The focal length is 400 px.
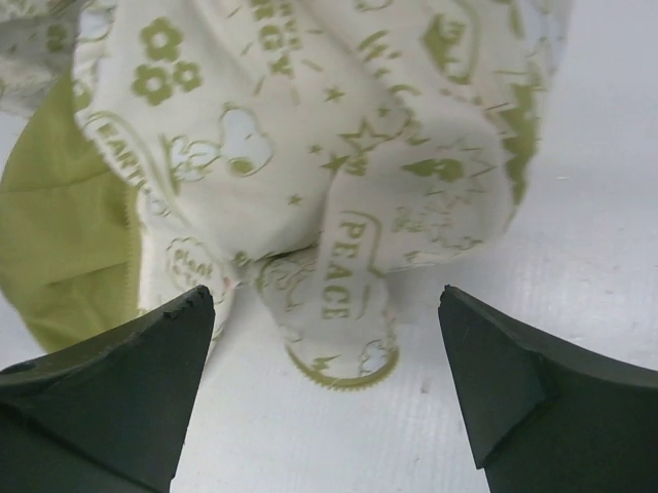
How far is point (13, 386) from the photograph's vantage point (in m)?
0.060

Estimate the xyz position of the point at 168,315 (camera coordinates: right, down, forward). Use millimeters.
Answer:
(-45, 19, 111)

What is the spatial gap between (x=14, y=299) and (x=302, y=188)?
20.3cm

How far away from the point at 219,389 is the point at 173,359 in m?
0.196

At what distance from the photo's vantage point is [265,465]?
279 mm

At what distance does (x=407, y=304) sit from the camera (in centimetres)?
24.8

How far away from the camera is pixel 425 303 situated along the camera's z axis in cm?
24.5

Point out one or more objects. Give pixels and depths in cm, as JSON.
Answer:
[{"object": "cream sleeve cuff", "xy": [345, 335], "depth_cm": 19.3}]

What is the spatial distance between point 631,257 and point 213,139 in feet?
0.743

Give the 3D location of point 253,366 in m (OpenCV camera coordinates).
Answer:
(-0.054, 0.082, 0.282)

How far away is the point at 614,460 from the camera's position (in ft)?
0.204

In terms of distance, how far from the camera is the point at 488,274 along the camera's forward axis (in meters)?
0.234

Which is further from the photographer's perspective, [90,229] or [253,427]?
[253,427]

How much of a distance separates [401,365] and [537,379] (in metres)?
0.175

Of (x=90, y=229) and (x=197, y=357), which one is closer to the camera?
(x=197, y=357)

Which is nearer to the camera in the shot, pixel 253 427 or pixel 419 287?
pixel 419 287

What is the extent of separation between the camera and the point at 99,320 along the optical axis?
10.06 inches

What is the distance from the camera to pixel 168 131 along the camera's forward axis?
0.194 m
